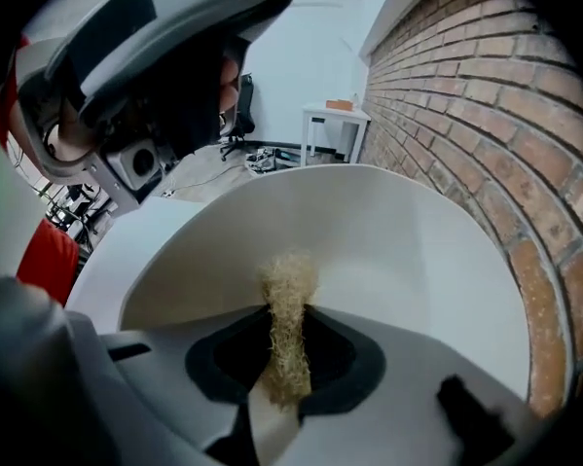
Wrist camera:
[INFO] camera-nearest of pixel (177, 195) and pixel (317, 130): pixel (177, 195)
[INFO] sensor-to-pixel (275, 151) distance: 1.85 metres
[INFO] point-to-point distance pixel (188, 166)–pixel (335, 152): 2.39 metres
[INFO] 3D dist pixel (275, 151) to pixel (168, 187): 1.61 metres
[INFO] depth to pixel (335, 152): 2.09 metres
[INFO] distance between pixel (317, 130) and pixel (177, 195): 2.14 metres
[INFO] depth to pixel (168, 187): 1.67 metres
